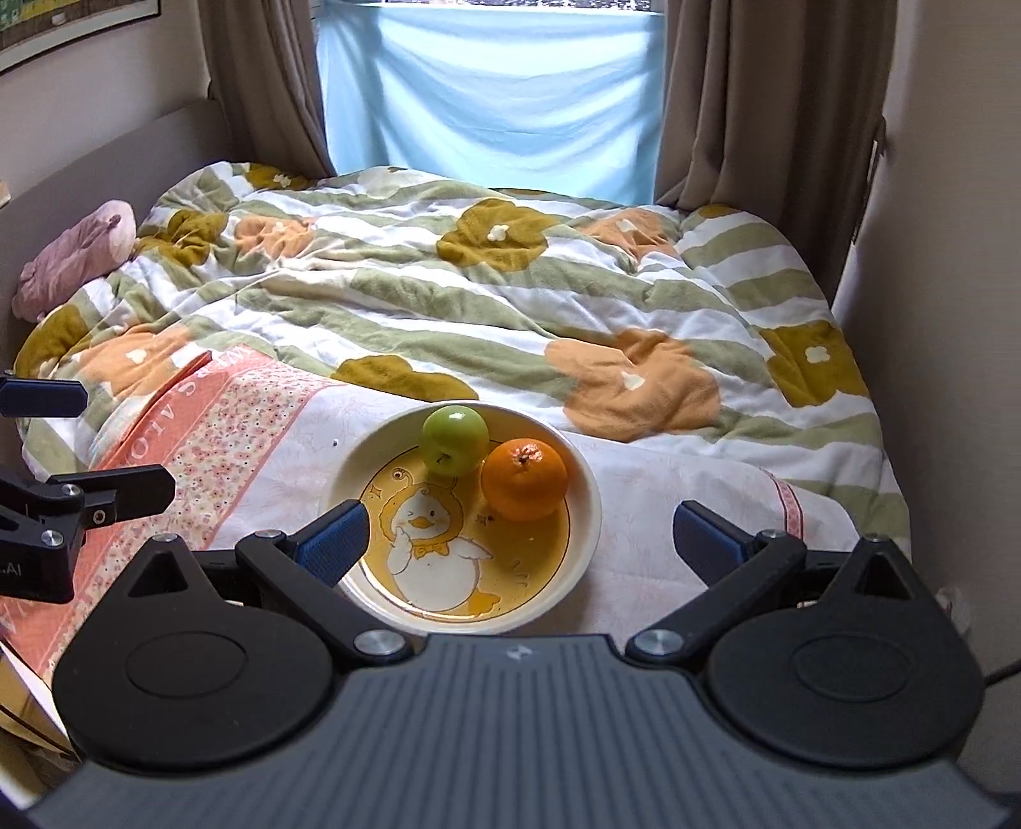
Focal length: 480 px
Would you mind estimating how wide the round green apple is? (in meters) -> About 0.053 meters
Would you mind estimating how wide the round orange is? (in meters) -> About 0.062 meters
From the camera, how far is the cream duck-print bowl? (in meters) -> About 0.324 meters
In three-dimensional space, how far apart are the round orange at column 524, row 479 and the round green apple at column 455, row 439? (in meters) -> About 0.062 meters
